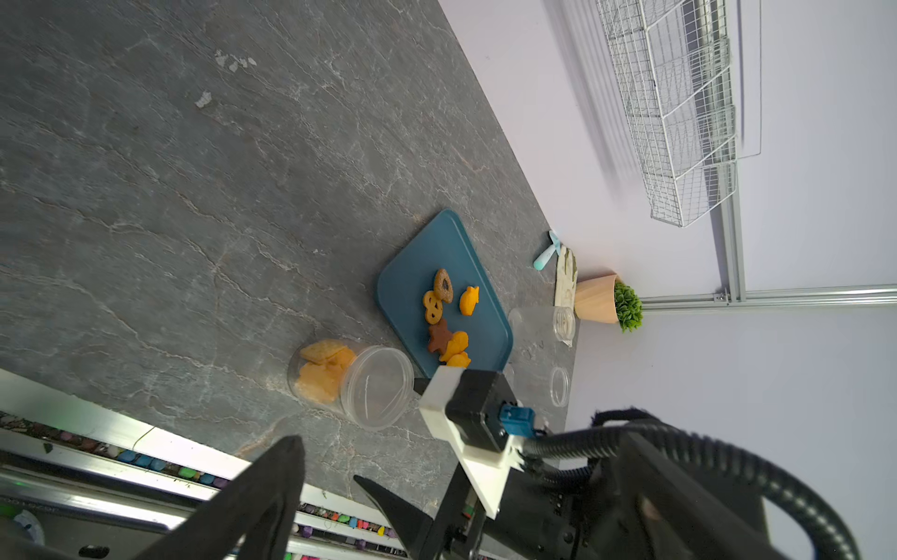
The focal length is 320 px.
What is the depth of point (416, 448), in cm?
43.9
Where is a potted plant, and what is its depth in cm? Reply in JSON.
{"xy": [608, 302], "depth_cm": 87.2}
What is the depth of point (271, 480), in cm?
8.0
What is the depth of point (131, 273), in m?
0.241
